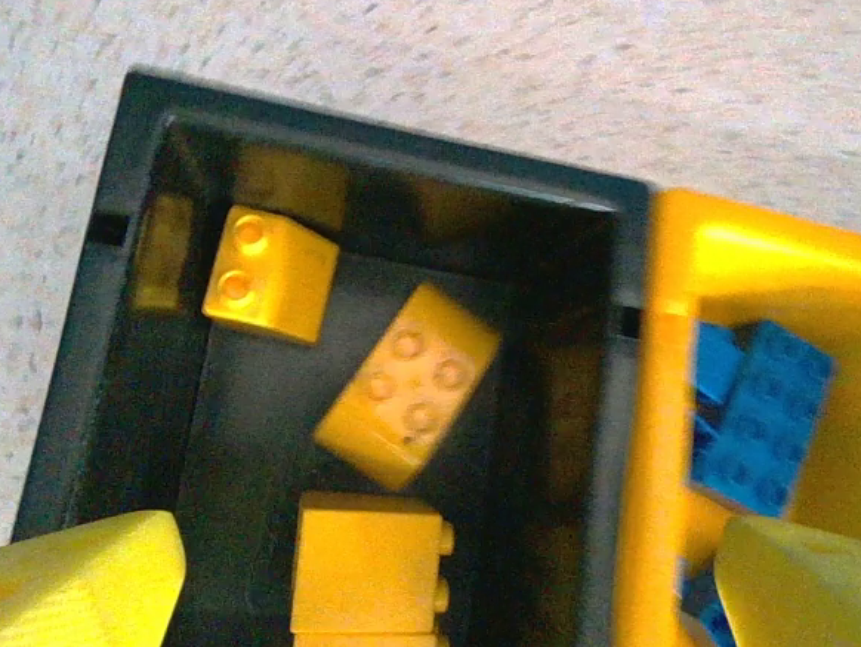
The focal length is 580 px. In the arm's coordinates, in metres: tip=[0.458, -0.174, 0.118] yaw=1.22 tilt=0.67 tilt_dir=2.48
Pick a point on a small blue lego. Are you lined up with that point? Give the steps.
Small blue lego: pixel (750, 443)
Spot straight below the gripper: (384, 489)
Gap right in the image: about 0.122 m
Gap up in the image: about 0.013 m
Image right, in the arm's axes = (cos(yaw), sin(yaw)) = (cos(1.22), sin(1.22)) = (0.344, 0.939)
Image up, in the arm's axes = (-sin(yaw), cos(yaw)) = (-0.939, 0.344)
Move = gap right * image right + gap up * image up = 0.122 * (0.344, 0.939) + 0.013 * (-0.939, 0.344) = (0.030, 0.119) m
New position = tip + move = (0.458, -0.174) + (0.030, 0.119) = (0.488, -0.055) m
Distance to move = sqrt(0.030^2 + 0.119^2) = 0.123 m
Lined up (within 0.02 m)? 0.123 >= 0.02, so no
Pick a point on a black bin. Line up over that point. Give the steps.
Black bin: pixel (188, 415)
Spot straight below the gripper: (384, 489)
Gap right in the image: about -0.059 m
Gap up in the image: about 0.022 m
Image right, in the arm's axes = (cos(yaw), sin(yaw)) = (cos(1.22), sin(1.22)) = (0.344, 0.939)
Image up, in the arm's axes = (-sin(yaw), cos(yaw)) = (-0.939, 0.344)
Move = gap right * image right + gap up * image up = -0.059 * (0.344, 0.939) + 0.022 * (-0.939, 0.344) = (-0.041, -0.048) m
New position = tip + move = (0.458, -0.174) + (-0.041, -0.048) = (0.417, -0.222) m
Distance to move = sqrt((-0.041)^2 + (-0.048)^2) = 0.063 m
Lined up before the move (within 0.02 m)? 0.063 >= 0.02, so no
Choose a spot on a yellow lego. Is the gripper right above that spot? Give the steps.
Yellow lego: pixel (395, 413)
Spot straight below the gripper: (384, 489)
Gap right in the image: about 0.003 m
Gap up in the image: about 0.022 m
Image right, in the arm's axes = (cos(yaw), sin(yaw)) = (cos(1.22), sin(1.22)) = (0.344, 0.939)
Image up, in the arm's axes = (-sin(yaw), cos(yaw)) = (-0.939, 0.344)
Move = gap right * image right + gap up * image up = 0.003 * (0.344, 0.939) + 0.022 * (-0.939, 0.344) = (-0.020, 0.010) m
New position = tip + move = (0.458, -0.174) + (-0.020, 0.010) = (0.438, -0.164) m
Distance to move = sqrt((-0.020)^2 + 0.010^2) = 0.022 m
Lined up (within 0.02 m)? 0.022 >= 0.02, so no
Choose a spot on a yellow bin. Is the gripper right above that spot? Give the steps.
Yellow bin: pixel (730, 262)
Spot straight below the gripper: (384, 489)
Gap right in the image: about 0.086 m
Gap up in the image: about 0.062 m
Image right, in the arm's axes = (cos(yaw), sin(yaw)) = (cos(1.22), sin(1.22)) = (0.344, 0.939)
Image up, in the arm's axes = (-sin(yaw), cos(yaw)) = (-0.939, 0.344)
Move = gap right * image right + gap up * image up = 0.086 * (0.344, 0.939) + 0.062 * (-0.939, 0.344) = (-0.029, 0.102) m
New position = tip + move = (0.458, -0.174) + (-0.029, 0.102) = (0.429, -0.072) m
Distance to move = sqrt((-0.029)^2 + 0.102^2) = 0.106 m
Lined up (within 0.02 m)? 0.106 >= 0.02, so no
